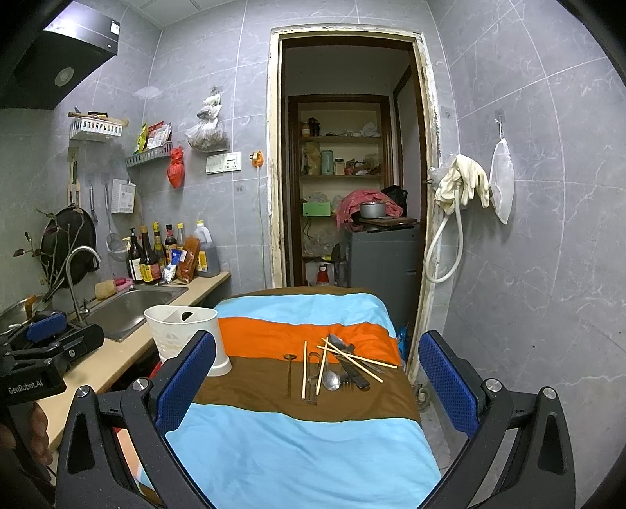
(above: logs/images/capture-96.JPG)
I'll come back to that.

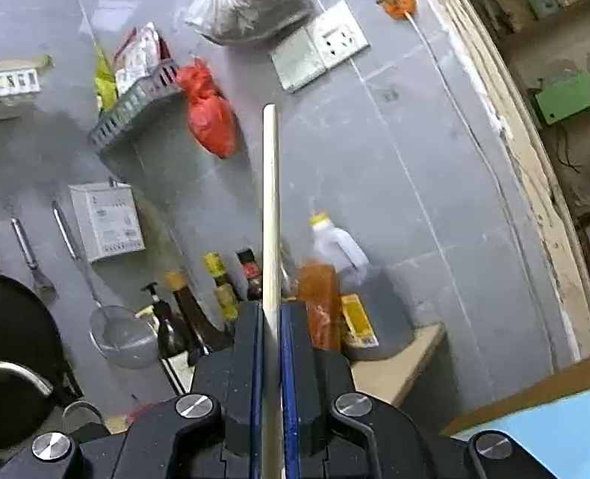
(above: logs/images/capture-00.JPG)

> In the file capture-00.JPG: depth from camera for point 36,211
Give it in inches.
31.9 in
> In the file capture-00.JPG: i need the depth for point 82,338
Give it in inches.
31.9 in
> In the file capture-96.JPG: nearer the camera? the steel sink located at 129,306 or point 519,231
Point 519,231
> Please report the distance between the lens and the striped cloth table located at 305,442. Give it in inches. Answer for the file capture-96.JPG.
10.7 in
